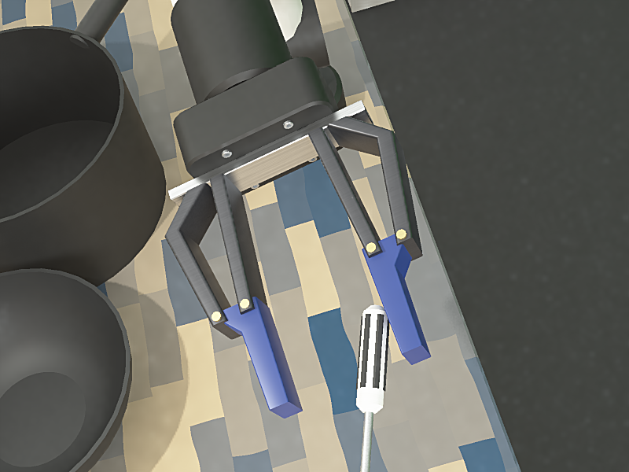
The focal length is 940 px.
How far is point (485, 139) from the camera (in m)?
1.58
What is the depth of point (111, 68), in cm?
75.2
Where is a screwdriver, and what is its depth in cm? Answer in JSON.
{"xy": [371, 373], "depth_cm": 41.5}
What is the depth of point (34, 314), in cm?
71.3
